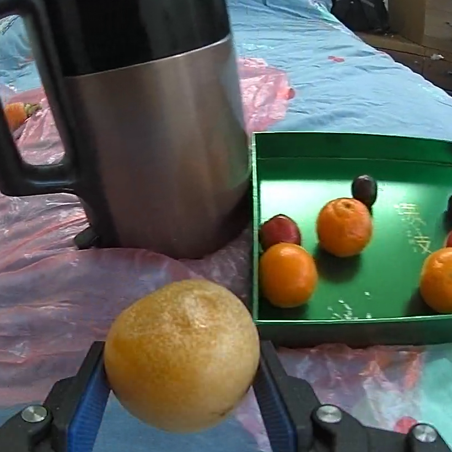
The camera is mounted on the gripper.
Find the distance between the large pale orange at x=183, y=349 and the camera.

about 0.087 meters

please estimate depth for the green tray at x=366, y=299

about 0.209 meters

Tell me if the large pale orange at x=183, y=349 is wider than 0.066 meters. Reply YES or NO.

NO

